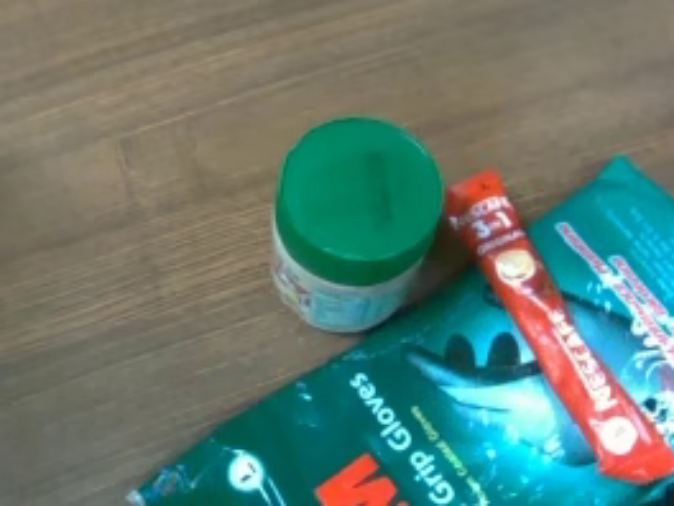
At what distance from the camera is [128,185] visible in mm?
414

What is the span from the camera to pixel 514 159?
0.440 metres

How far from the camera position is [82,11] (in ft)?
1.510

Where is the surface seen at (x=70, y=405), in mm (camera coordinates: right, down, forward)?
(-120, 68, 364)

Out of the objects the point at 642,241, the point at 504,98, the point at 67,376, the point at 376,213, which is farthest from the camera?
the point at 504,98

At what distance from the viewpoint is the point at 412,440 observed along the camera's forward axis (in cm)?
35.7

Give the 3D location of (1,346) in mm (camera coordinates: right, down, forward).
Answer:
(-156, 43, 373)

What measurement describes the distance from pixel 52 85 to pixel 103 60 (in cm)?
3.2

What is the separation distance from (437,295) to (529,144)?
0.106 m

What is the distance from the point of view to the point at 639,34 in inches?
19.07

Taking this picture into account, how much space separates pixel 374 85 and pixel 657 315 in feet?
0.603

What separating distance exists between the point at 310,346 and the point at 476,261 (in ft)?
0.290

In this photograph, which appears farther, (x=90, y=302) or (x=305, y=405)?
(x=90, y=302)

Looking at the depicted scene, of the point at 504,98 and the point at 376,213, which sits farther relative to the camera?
the point at 504,98

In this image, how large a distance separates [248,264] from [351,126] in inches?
3.82

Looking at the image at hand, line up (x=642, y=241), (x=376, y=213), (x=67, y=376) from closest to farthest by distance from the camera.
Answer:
1. (x=376, y=213)
2. (x=67, y=376)
3. (x=642, y=241)

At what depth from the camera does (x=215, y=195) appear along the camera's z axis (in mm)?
416

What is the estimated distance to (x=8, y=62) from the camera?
0.441 m

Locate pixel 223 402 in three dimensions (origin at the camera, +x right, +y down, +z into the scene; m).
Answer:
(-0.052, 0.067, 0.372)

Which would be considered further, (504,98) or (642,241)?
(504,98)

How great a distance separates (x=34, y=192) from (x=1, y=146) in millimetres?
34

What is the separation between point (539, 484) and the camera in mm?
354

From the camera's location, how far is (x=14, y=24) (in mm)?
453
